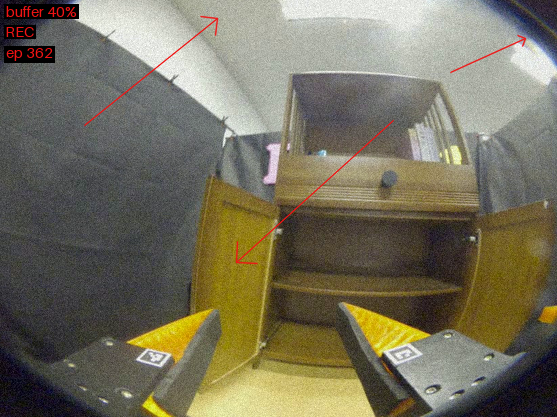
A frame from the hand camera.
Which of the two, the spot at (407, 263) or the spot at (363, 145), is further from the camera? spot at (363, 145)
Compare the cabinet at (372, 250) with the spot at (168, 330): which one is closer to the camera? spot at (168, 330)
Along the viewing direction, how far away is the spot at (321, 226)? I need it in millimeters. 735
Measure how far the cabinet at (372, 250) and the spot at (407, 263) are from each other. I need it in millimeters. 144
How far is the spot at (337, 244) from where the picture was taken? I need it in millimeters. 710
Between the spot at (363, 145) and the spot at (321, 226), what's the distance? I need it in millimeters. 384
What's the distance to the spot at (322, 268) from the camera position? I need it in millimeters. 706
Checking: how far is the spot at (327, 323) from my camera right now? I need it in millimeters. 675
